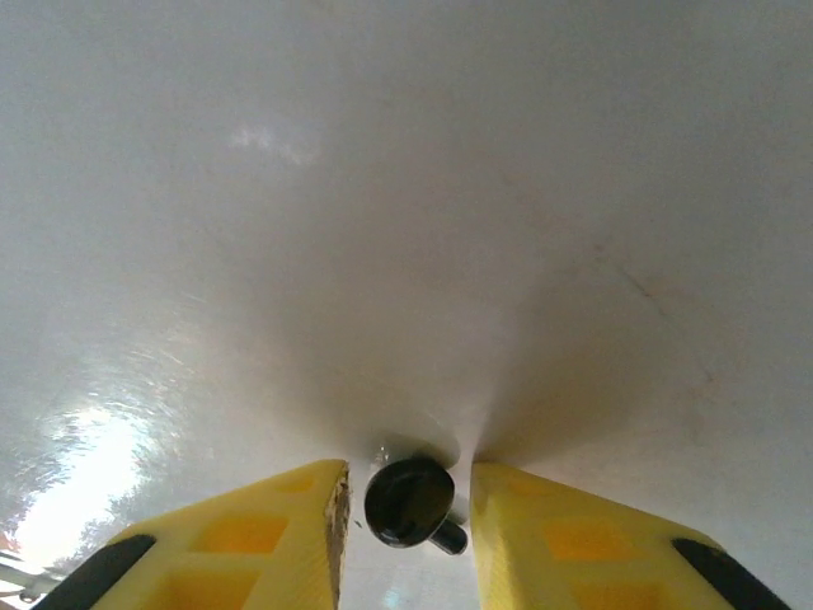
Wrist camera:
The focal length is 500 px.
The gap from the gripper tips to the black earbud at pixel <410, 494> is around one centimetre.
